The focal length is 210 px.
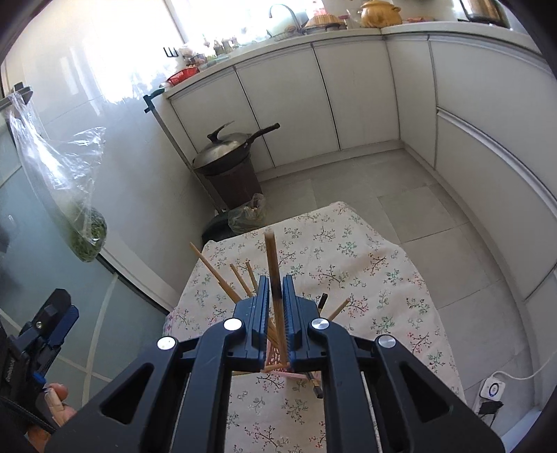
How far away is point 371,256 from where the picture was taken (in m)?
0.436

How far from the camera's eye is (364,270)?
42.8cm

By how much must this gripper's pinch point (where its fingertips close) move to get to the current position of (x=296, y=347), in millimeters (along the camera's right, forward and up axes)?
(7, -58, -7)

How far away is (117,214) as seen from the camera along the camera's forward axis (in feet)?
1.809

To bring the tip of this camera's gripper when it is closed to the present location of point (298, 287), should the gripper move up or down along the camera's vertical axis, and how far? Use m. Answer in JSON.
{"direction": "down", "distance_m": 0.086}

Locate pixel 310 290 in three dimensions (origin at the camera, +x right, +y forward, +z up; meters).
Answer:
(0.075, 0.436, -0.127)

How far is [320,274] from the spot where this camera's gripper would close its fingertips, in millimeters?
339

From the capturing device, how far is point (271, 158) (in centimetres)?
121.2

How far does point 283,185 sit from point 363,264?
90.2cm

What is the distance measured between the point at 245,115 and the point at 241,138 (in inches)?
8.48

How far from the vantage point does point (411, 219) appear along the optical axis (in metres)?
0.777

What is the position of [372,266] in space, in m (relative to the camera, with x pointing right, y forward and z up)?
(0.211, 0.428, -0.078)

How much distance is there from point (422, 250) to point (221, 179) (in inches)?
36.25

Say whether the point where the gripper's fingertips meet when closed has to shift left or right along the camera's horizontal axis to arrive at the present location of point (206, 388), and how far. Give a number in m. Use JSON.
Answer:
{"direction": "left", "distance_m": 0.021}

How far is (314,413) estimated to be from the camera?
0.259 m

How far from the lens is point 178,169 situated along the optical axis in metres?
0.961

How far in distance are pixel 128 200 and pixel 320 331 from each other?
0.766m

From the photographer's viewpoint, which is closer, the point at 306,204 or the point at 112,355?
the point at 112,355

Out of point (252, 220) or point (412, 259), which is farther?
point (252, 220)

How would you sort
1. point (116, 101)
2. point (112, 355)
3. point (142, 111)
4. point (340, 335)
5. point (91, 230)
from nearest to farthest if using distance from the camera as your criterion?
point (340, 335) < point (91, 230) < point (112, 355) < point (116, 101) < point (142, 111)

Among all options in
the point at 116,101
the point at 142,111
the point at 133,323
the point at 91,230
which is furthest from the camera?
the point at 142,111

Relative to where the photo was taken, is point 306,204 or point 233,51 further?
point 233,51

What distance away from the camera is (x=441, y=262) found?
1.963ft

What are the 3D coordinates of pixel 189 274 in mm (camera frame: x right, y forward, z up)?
(-378, 885, -196)

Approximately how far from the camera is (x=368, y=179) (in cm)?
104.8

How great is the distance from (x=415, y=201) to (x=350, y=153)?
52.2cm

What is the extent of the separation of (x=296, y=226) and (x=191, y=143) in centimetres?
92.2
